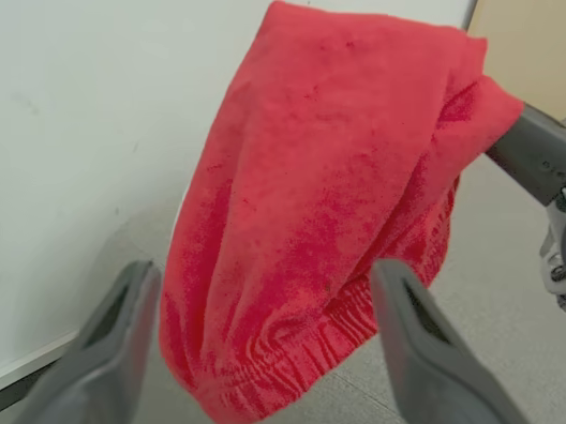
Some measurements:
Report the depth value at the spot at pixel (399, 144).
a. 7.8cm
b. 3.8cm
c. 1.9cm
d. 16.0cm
d
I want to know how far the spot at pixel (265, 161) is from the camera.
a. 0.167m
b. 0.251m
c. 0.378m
a
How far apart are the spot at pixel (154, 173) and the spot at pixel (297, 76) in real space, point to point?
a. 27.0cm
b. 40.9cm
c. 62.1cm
c
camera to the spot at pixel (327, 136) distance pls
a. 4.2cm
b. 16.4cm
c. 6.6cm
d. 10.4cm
b
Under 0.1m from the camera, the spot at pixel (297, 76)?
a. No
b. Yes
a
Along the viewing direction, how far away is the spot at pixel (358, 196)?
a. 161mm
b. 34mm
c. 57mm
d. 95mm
a
